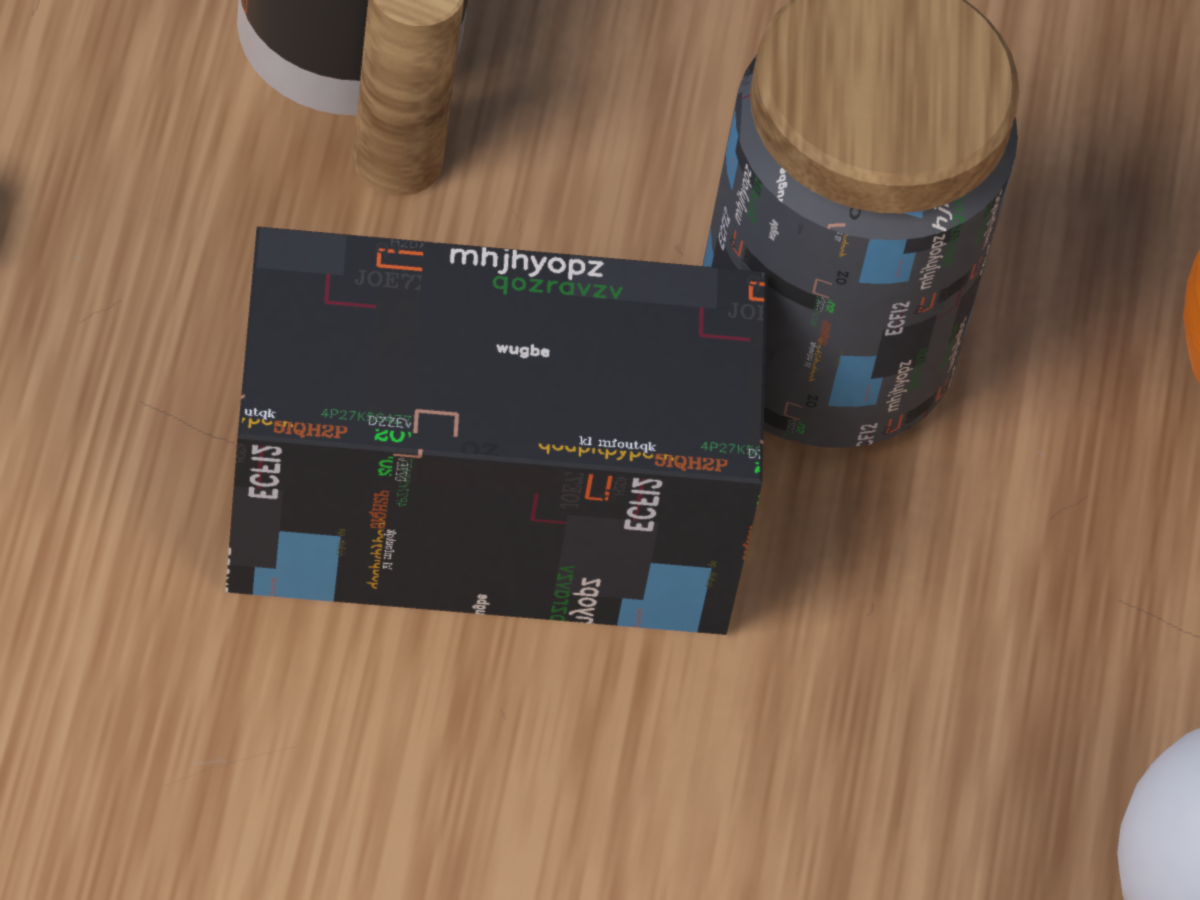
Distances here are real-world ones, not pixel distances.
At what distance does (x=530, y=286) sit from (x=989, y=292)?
15.2 centimetres

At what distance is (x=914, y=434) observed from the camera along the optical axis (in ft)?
4.292

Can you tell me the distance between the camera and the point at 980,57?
122.8 cm

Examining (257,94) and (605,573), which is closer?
(605,573)

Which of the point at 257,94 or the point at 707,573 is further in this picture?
the point at 257,94

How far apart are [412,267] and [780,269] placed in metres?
0.088

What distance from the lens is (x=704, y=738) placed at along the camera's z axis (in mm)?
1255

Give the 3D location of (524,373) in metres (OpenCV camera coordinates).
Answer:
(-0.018, -0.018, 1.221)

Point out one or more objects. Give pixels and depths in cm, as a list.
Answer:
- jar [866, 205]: 121.5 cm

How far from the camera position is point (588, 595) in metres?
1.257

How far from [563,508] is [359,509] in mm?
48

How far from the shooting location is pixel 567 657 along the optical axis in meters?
1.263

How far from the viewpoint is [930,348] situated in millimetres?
1271

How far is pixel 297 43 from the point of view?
4.345 ft

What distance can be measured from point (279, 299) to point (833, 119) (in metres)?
0.136

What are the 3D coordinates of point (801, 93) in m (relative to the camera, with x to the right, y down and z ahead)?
(0.047, -0.083, 1.217)

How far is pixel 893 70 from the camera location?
1.223m
